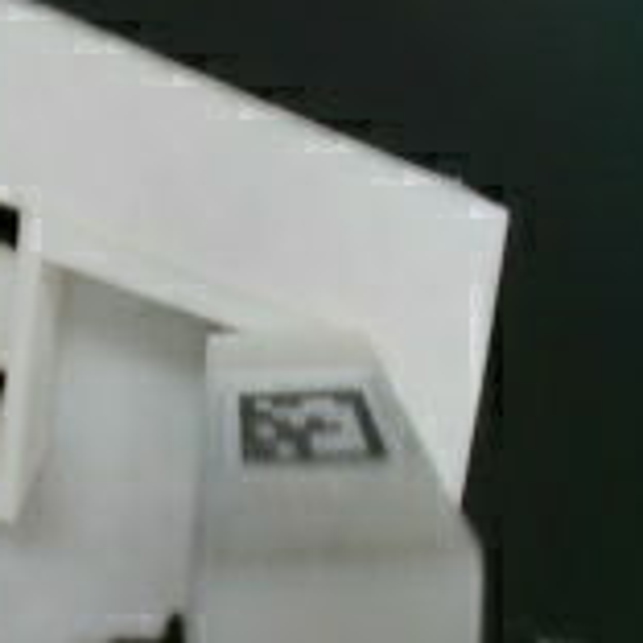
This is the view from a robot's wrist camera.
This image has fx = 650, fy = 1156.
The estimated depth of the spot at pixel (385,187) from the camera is 12.9 centimetres.
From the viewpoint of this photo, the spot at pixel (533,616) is 17.8 centimetres away.
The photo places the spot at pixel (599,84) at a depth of 16.2 centimetres.
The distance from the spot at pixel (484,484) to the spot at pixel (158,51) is 10.1 centimetres.
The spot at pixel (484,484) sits 17.1 centimetres from the camera.
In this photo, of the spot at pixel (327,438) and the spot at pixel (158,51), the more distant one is the spot at pixel (158,51).
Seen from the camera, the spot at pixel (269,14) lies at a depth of 14.8 centimetres.
